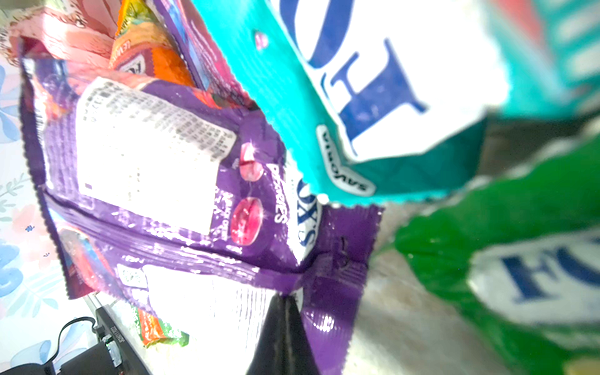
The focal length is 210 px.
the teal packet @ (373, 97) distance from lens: 1.5 inches
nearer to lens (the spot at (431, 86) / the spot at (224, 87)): the spot at (431, 86)
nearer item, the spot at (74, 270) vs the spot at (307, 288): the spot at (307, 288)
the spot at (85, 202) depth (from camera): 3.3 inches
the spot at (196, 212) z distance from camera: 3.0 inches
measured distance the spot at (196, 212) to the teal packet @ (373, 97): 2.6 inches
